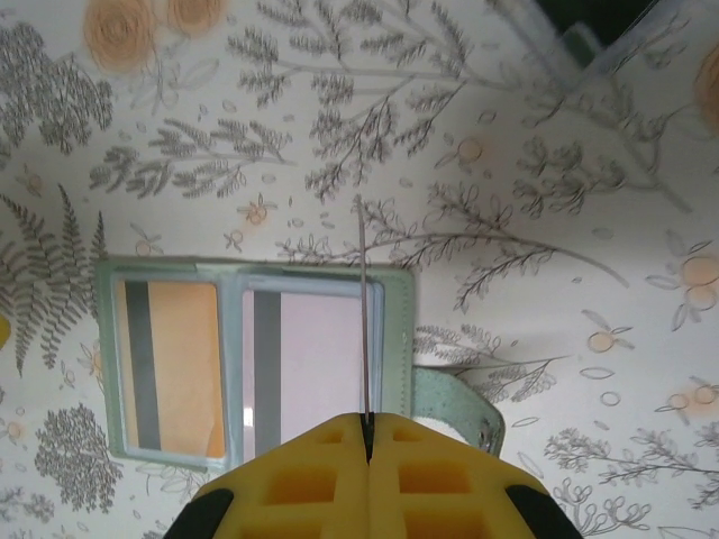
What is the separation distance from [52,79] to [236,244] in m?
0.13

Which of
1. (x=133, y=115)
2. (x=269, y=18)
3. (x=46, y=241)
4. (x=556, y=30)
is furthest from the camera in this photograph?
(x=46, y=241)

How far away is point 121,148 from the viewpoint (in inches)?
8.33

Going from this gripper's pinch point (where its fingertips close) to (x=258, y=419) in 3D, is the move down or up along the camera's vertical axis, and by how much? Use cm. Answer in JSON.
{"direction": "down", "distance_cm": 3.5}

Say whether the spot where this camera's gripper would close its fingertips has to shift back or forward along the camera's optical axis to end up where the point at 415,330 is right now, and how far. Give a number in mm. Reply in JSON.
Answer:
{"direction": "forward", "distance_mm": 92}

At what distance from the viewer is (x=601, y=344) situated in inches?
6.61

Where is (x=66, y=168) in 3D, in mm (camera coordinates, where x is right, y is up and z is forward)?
(-151, 51, 221)

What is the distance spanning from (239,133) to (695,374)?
0.681 ft

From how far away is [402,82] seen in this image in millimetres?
175

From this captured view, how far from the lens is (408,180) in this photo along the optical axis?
0.588 feet

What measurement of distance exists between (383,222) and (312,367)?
0.229ft

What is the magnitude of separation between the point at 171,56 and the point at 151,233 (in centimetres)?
8.2

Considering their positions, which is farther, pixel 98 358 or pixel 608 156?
pixel 98 358

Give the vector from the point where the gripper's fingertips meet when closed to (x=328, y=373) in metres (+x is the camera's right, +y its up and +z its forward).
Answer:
(-0.016, -0.010, 0.097)

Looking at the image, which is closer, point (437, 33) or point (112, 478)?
point (437, 33)

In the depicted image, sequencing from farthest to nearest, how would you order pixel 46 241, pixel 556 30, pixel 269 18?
pixel 46 241
pixel 269 18
pixel 556 30

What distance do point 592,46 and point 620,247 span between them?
0.07 metres

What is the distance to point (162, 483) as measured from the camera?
0.23 m

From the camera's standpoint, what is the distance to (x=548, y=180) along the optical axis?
166 millimetres

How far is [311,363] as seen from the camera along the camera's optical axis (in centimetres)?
19.1

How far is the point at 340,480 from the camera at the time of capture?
0.221 feet

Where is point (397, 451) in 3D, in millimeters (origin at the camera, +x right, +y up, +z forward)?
(6, -31, 74)

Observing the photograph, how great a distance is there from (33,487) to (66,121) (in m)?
0.21

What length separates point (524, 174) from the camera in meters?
0.17

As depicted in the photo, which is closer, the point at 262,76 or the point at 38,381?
the point at 262,76

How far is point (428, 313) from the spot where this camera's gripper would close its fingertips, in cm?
9.5

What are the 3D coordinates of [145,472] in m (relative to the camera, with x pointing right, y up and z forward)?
(-0.116, -0.108, 0.231)
